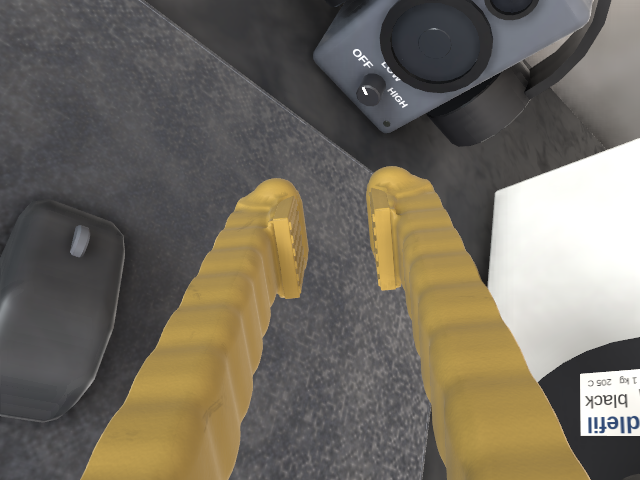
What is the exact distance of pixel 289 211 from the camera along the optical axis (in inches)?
8.02

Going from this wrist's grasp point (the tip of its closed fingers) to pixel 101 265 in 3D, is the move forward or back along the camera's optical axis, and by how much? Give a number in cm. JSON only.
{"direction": "forward", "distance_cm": 3.1}

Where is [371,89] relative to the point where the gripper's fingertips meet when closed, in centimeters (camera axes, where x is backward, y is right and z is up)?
(-18.6, 3.2, 10.8)

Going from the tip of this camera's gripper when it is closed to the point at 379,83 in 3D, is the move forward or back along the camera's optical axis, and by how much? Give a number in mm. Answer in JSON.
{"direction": "forward", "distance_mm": 191}

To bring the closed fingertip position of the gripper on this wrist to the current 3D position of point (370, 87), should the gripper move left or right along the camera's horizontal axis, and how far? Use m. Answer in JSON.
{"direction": "right", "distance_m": 0.031}

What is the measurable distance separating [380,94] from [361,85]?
16 millimetres

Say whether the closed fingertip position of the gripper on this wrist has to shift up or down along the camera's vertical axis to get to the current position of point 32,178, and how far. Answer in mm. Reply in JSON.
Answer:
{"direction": "up", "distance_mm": 24}

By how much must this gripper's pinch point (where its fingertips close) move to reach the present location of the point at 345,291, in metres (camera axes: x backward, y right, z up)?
(-0.168, 0.012, -0.045)

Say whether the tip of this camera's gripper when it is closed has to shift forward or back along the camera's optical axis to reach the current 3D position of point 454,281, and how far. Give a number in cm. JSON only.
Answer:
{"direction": "back", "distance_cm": 9.2}

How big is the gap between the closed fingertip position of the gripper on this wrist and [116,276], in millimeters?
115

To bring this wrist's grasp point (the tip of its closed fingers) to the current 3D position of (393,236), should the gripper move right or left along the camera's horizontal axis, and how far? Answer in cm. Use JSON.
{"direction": "right", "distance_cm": 1.9}

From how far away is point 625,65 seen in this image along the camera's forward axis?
71.5 centimetres

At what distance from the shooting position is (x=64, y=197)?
0.290 m

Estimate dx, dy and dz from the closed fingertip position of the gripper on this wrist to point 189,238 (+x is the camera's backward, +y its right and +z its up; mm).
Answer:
(-97, -85, -6)

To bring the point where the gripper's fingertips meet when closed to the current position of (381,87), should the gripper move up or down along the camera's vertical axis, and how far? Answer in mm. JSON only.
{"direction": "up", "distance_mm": 111}

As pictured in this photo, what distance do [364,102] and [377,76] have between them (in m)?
0.022

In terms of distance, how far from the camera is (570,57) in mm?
404

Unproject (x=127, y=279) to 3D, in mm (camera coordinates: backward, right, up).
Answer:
(-300, -105, -22)

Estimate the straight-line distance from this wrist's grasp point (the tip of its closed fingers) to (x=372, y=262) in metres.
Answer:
0.198
